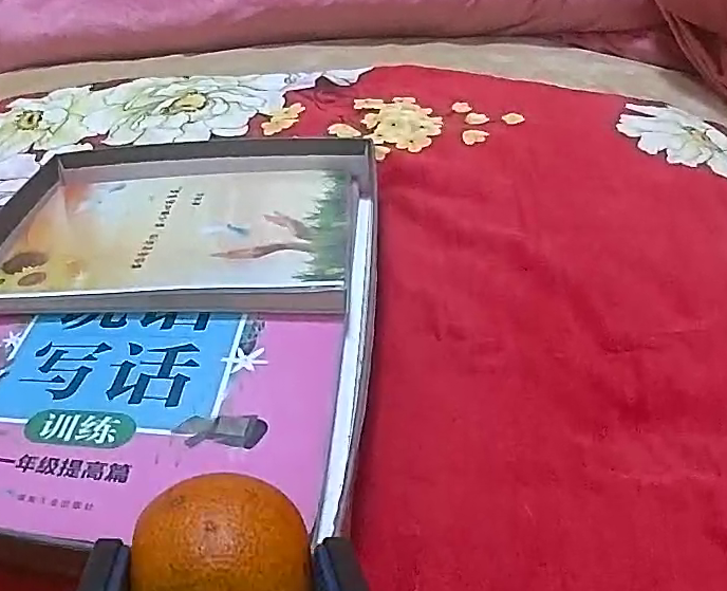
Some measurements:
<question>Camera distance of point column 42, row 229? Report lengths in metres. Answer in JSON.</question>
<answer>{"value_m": 0.37}</answer>
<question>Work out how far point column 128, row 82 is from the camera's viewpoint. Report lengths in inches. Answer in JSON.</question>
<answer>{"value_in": 22}</answer>
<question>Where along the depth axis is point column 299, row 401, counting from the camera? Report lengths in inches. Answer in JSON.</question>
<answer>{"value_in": 10}</answer>
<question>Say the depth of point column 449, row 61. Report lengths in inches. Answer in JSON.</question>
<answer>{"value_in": 26}</answer>
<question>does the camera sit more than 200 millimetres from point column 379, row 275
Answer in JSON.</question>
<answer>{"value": true}</answer>
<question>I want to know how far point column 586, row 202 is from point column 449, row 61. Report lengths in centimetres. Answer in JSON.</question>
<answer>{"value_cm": 34}</answer>
